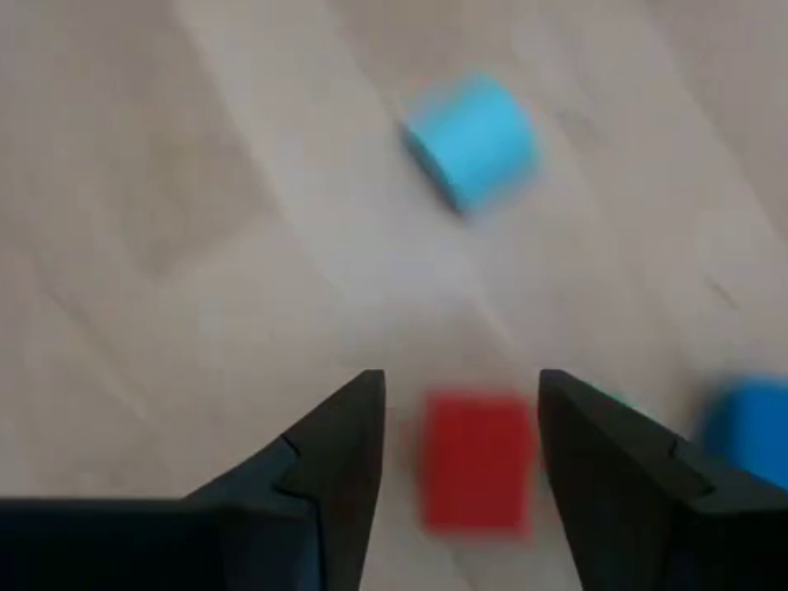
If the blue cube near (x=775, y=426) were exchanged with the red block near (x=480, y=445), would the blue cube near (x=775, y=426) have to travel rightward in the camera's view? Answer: no
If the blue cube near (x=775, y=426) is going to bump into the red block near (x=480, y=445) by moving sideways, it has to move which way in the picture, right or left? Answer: left
